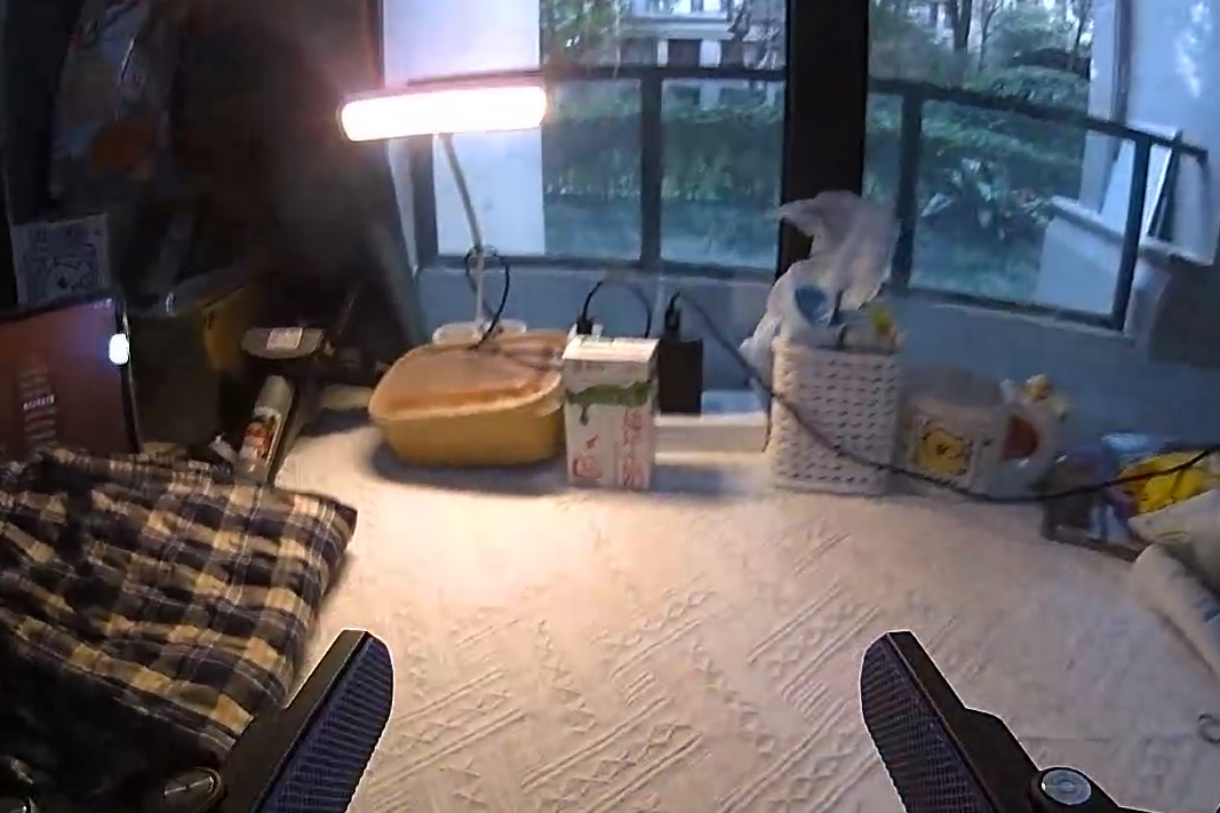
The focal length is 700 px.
1. Teleop here, how wide is the white basket so I can set the jaws? (Unit: centimeters)
~9.6 cm
